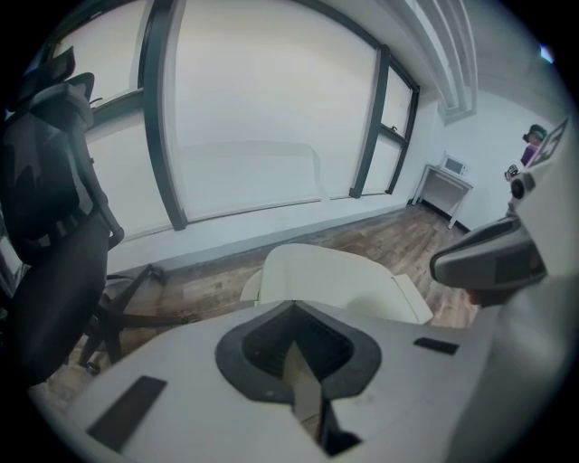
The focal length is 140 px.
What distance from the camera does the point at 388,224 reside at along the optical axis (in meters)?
1.231

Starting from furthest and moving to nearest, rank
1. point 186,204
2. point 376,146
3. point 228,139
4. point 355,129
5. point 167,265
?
point 376,146 > point 355,129 > point 186,204 > point 228,139 > point 167,265

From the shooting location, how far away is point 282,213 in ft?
3.353

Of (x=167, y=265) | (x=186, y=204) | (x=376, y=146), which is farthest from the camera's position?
(x=376, y=146)

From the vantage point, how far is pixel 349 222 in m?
1.164

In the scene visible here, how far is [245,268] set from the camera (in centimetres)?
69.9

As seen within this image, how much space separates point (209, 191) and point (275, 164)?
497mm

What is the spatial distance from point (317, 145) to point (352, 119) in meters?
0.455

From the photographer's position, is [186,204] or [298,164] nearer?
[186,204]

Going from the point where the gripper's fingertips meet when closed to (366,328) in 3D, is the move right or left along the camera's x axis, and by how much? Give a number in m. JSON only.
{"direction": "right", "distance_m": 0.032}

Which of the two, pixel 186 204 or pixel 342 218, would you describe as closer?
pixel 186 204

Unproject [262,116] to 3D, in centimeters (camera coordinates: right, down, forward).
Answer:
(-17.5, -73.0, 69.4)

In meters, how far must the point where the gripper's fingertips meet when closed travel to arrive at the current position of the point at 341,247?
0.860

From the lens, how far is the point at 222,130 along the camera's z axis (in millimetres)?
647

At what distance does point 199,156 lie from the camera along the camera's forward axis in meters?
0.673

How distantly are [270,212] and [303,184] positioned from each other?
1.266 feet

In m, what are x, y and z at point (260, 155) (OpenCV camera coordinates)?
(-0.207, -0.519, 0.842)

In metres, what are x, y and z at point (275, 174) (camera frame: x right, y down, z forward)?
(-0.114, -0.431, 0.970)

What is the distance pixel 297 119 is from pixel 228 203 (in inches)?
30.51

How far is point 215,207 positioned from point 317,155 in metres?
0.898

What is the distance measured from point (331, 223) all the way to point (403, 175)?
1.630 meters

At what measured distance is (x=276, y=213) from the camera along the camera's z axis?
3.327 feet

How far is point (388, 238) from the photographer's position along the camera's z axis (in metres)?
1.041

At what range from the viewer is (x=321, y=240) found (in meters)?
0.935

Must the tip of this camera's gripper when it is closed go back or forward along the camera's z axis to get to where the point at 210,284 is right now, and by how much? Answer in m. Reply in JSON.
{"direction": "forward", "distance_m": 0.483}

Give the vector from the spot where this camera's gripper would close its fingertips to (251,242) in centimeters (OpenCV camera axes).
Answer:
(-23.8, 0.8, 68.3)
